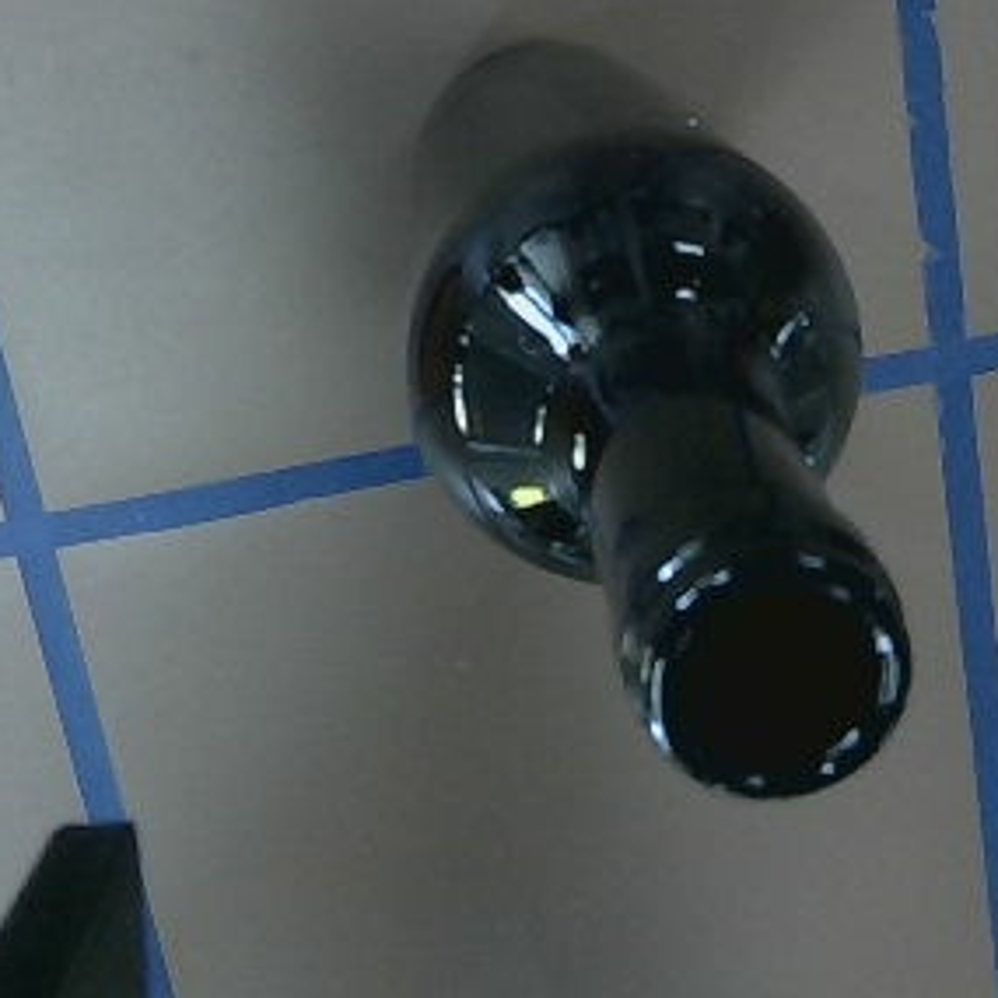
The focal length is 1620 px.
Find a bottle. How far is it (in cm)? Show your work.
Position in the image: (635, 320)
Endpoints: (429, 455), (858, 389)
Size in pixels = √((858 - 429)² + (455 - 389)²) = 434 px
Real size ≈ 6.7 cm
Depth = focal length × real size / size in pixels = 1620 × 6.7 / 434 = 25.0 cm
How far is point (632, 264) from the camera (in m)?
0.236
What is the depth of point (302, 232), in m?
0.401
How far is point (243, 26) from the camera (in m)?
0.387
